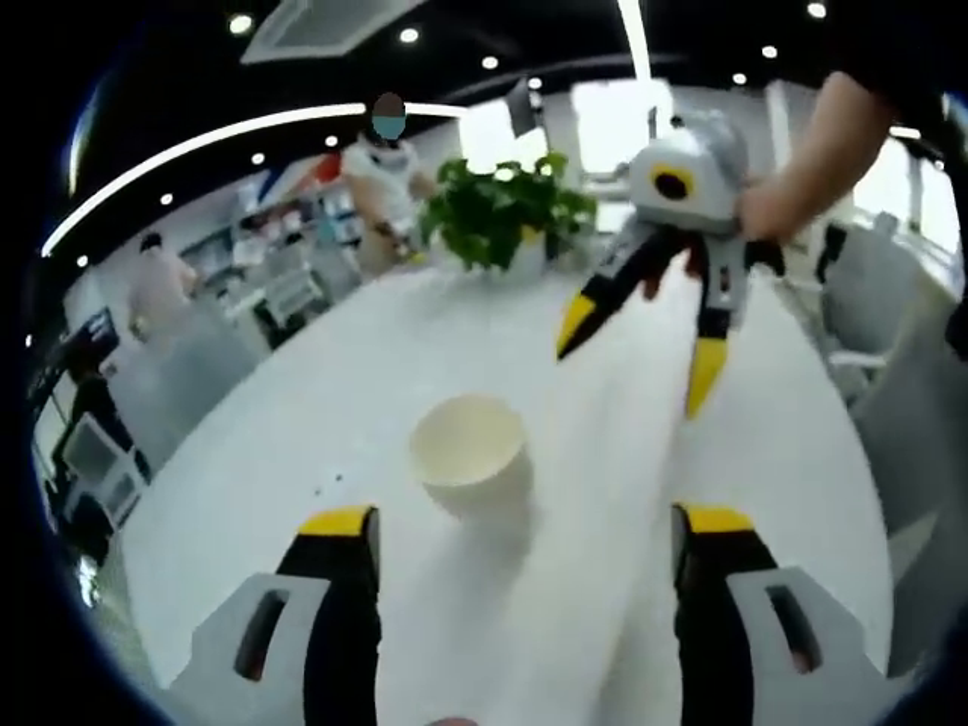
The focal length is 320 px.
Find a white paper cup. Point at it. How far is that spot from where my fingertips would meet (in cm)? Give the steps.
Where the fingertips would meet: pixel (510, 495), depth: about 12.4 cm
White paper cup: pixel (469, 445), depth: about 18.0 cm
Ahead = object depth - fingertip depth = 18.0 - 12.4 = 5.6 cm
Right of the fingertips: about -2.4 cm
Down from the fingertips: about -0.8 cm
Straight-line distance = sqrt(ahead^2 + right^2 + down^2) = sqrt(5.6^2 + (-2.4)^2 + (-0.8)^2) = 6.1 cm
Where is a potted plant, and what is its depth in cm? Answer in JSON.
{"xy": [481, 215], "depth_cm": 55.9}
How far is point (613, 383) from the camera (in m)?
0.379
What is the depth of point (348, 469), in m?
0.331
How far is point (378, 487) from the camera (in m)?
0.305
